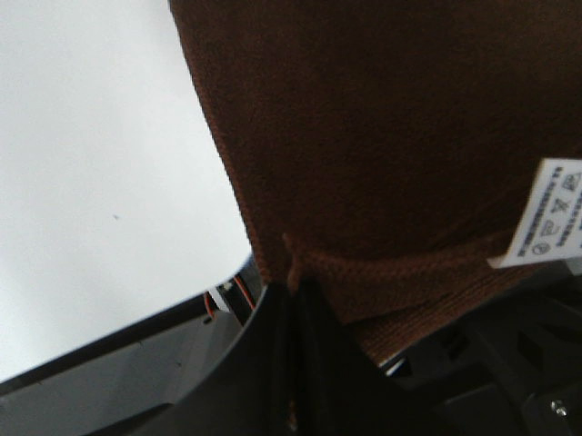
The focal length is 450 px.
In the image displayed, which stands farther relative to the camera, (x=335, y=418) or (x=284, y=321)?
(x=284, y=321)

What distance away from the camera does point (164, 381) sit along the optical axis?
3.075 ft

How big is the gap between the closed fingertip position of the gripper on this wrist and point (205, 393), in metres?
0.053

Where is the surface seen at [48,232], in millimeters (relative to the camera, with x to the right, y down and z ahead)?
(-156, 22, 295)

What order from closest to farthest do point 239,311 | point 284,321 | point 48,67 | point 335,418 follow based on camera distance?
1. point 335,418
2. point 284,321
3. point 48,67
4. point 239,311

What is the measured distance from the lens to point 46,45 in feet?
0.850

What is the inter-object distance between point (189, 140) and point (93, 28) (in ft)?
0.264

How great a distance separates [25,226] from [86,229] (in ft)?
0.130

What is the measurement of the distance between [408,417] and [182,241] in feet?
0.815

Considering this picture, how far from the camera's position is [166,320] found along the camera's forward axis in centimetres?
119.5

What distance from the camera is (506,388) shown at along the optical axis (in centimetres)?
34.1

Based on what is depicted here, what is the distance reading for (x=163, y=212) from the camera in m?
0.289

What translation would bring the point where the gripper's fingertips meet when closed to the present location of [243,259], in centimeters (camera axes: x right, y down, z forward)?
(-3.1, 0.9, 17.9)

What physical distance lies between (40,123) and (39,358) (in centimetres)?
17.2

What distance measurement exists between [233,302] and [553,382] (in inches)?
37.49

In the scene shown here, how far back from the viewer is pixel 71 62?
262 millimetres

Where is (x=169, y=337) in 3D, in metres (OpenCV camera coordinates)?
(-0.291, 0.340, 1.099)

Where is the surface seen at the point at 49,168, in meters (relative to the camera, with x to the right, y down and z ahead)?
(-0.149, -0.018, 0.281)

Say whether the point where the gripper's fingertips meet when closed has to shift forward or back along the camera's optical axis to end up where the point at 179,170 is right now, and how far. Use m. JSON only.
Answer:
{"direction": "forward", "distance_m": 0.160}

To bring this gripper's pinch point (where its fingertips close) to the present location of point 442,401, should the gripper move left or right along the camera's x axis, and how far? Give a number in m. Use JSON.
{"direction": "right", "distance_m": 0.119}

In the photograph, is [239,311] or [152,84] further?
[239,311]

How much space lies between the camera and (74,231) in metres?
0.294

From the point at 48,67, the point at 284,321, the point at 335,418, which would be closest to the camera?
the point at 335,418

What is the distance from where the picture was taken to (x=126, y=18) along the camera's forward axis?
0.833ft

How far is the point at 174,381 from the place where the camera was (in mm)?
923

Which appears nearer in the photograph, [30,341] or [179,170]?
[179,170]

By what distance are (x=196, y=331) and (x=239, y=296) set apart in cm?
14.8
